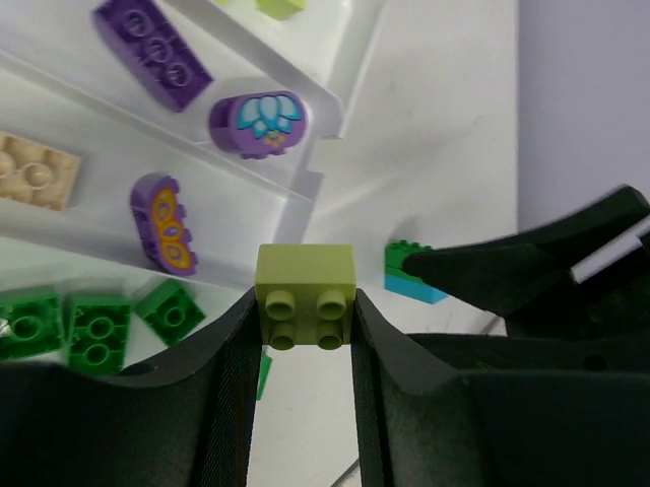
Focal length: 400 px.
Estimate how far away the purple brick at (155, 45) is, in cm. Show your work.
Physical span ≈ 3.5 cm
Opposite edges: (128, 68), (175, 30)
Span in pixels = √((175 − 128)² + (68 − 30)²) = 60 px
Depth = focal length × physical span / span in pixels = 400 × 3.5 / 60 = 23.3 cm
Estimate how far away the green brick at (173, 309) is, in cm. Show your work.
Physical span ≈ 3.0 cm
Opposite edges: (153, 328), (189, 294)
Span in pixels = √((189 − 153)² + (328 − 294)²) = 50 px
Depth = focal length × physical span / span in pixels = 400 × 3.0 / 50 = 24.0 cm
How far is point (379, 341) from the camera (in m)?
0.095
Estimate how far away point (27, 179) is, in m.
0.193
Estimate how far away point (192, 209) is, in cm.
27.6
